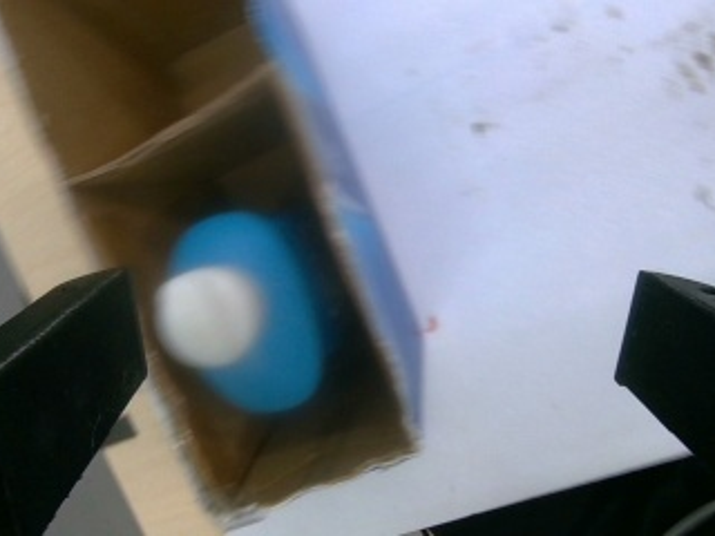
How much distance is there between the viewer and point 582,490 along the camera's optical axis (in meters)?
0.45

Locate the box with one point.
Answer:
(365, 255)

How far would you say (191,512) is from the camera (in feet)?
1.27

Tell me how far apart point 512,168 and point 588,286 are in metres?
0.09

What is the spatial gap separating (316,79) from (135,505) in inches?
14.65

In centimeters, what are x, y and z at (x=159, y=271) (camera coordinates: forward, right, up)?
(22.2, -9.3, -0.2)

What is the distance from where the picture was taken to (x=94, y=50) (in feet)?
0.82

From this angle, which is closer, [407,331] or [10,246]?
[407,331]

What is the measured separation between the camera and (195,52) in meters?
0.33

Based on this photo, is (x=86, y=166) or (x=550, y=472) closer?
(x=86, y=166)

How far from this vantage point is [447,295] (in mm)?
340

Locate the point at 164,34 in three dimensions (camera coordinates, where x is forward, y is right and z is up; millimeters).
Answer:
(302, -124, 149)

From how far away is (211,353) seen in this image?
0.16 m

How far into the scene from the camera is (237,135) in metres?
0.25

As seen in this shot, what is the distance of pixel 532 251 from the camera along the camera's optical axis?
331mm

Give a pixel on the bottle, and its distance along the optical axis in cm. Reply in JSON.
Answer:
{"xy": [249, 309], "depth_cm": 15.6}

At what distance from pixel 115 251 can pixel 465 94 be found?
237 millimetres

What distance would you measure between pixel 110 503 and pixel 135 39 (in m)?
1.30

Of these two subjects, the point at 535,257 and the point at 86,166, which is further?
the point at 535,257
